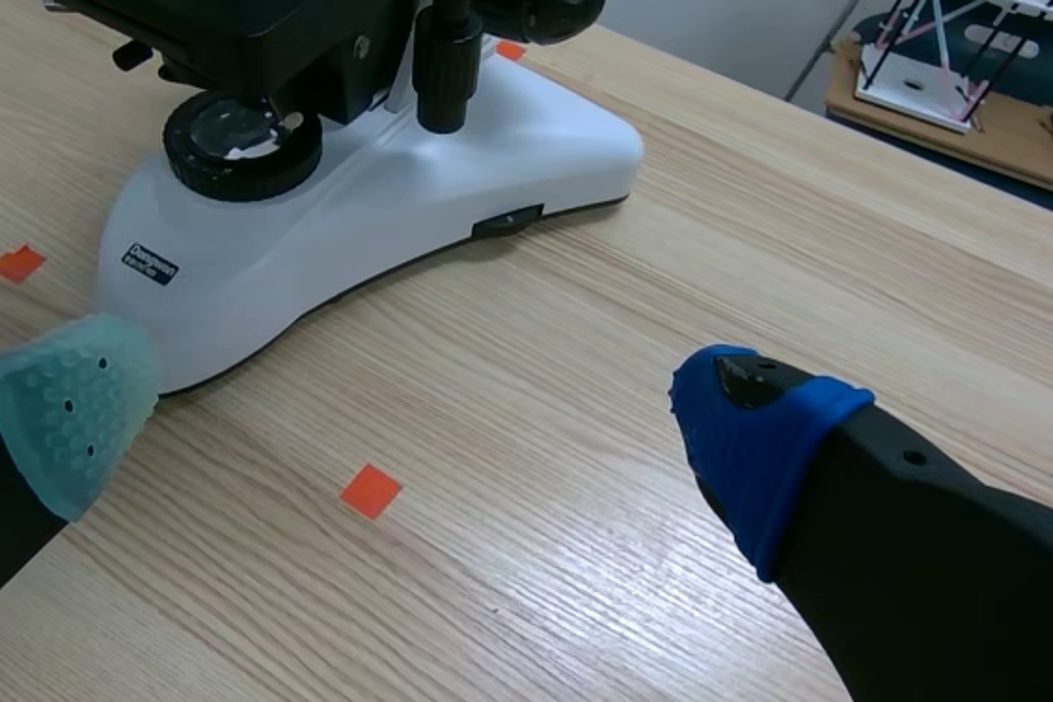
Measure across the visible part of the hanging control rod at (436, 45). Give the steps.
True span ≈ 2.5 cm
Endpoints: (413, 44), (479, 48)
Apparent span = √((479 - 413)² + (48 - 44)²) = 66 px
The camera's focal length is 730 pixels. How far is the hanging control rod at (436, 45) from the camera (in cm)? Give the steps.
Distance from the camera = focal length × true span / apparent span = 730 × 2.5 / 66 = 27.7 cm
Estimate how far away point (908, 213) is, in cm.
45.0
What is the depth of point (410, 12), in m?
0.307
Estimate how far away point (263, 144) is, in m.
0.297
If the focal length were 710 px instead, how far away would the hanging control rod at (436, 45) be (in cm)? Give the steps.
Distance from the camera = focal length × true span / apparent span = 710 × 2.5 / 66 = 26.9 cm
